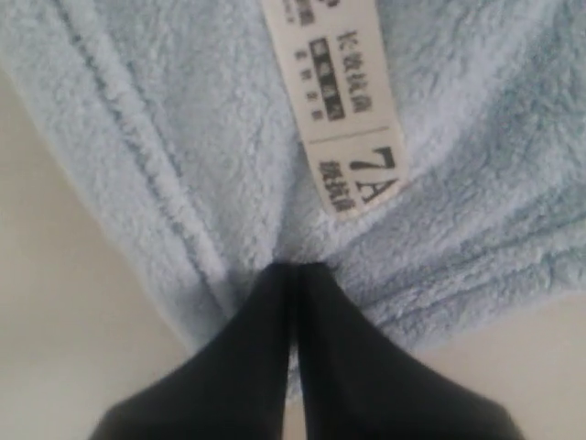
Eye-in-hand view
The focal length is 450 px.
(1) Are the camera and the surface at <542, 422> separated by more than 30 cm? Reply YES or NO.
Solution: NO
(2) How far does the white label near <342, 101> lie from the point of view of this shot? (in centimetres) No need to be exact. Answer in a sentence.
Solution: Its depth is about 9 cm.
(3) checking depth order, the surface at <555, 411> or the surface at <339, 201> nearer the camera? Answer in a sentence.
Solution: That would be the surface at <339, 201>.
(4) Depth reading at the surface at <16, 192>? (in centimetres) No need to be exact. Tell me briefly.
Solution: 10 cm or so.
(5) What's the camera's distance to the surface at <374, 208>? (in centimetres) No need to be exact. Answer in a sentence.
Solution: Its depth is about 11 cm.
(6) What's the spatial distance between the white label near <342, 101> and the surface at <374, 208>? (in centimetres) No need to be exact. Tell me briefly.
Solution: 3 cm
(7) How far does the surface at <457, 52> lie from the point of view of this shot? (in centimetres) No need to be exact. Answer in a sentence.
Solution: The surface at <457, 52> sits about 9 cm away.
